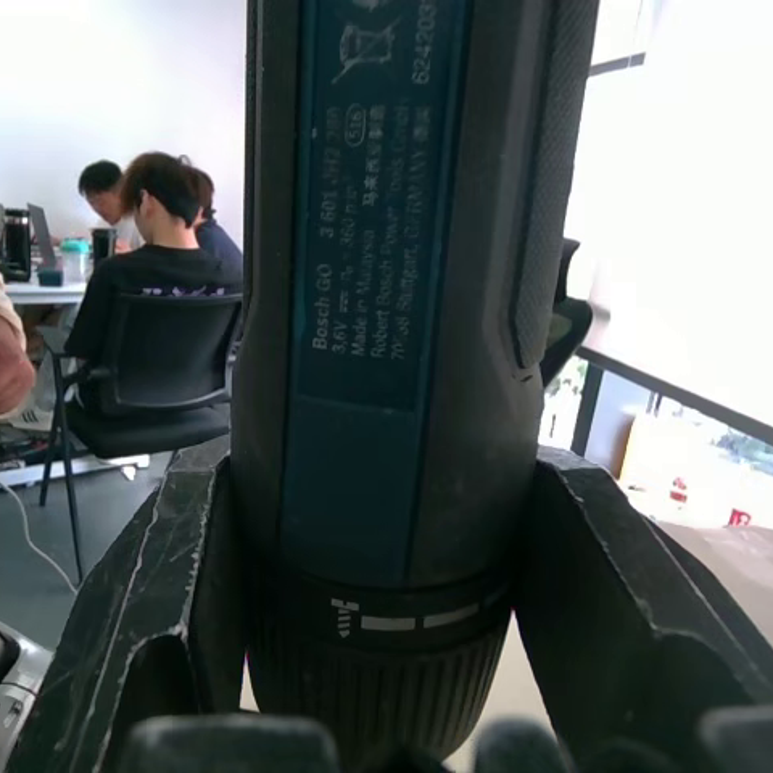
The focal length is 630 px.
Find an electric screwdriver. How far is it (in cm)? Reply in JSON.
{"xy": [414, 121], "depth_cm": 5.8}
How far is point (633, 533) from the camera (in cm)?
6.5
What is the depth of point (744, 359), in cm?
111.1
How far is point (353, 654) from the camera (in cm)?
7.6
